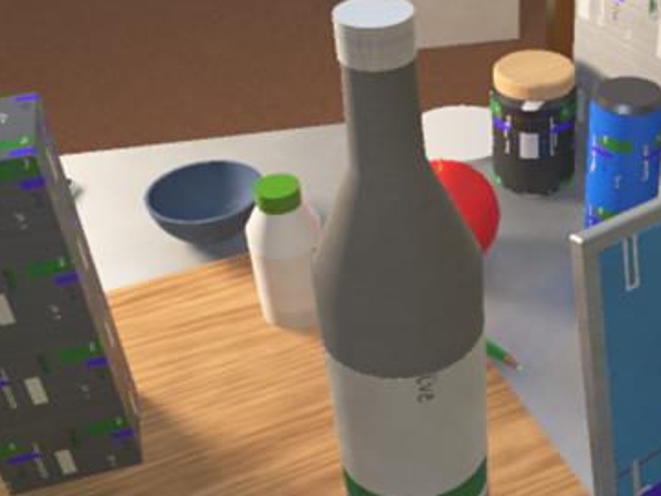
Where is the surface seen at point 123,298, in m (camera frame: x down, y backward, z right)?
(0.037, -0.747, -0.147)

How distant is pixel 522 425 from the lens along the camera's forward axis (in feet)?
1.945

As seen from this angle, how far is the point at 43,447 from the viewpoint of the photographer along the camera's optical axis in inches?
23.10

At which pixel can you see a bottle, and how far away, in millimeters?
(283, 250), 655 millimeters

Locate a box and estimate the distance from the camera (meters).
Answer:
(6,285), 0.523 meters

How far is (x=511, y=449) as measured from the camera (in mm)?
578

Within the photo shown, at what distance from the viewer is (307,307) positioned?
686mm

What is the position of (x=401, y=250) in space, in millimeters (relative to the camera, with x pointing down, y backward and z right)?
(1, -398, 29)

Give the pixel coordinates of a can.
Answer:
(625, 146)

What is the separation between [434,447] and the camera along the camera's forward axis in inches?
17.76

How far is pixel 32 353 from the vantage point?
54.9cm

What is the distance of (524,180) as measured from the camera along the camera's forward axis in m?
0.784

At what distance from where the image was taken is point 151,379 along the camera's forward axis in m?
0.671

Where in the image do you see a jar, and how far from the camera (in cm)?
(533,122), 75.1 cm
